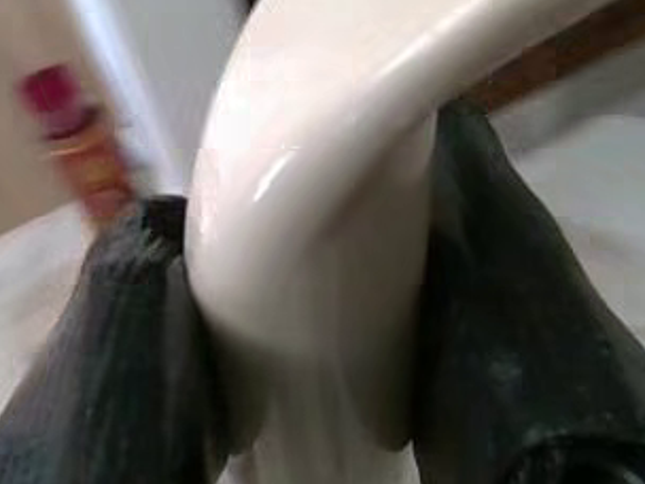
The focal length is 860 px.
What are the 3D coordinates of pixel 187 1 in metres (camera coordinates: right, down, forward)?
(-0.149, -0.265, 0.934)

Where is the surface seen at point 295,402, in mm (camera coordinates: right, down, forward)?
(-2, 14, 75)

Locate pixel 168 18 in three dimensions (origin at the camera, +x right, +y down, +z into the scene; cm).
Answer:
(-17.0, -24.7, 93.4)

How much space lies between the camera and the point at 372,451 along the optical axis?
84 millimetres

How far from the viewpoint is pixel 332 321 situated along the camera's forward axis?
6.8 centimetres

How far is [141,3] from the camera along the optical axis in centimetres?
91.4

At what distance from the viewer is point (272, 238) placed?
63mm

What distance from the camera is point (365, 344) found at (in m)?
0.070

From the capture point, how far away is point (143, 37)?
3.065 feet

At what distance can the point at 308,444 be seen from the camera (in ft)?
0.268

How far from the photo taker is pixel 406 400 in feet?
0.256

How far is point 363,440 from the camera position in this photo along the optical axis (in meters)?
0.082
